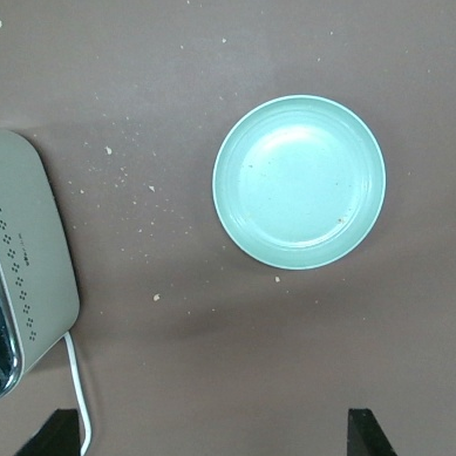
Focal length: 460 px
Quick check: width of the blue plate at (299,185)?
about 7.8 inches
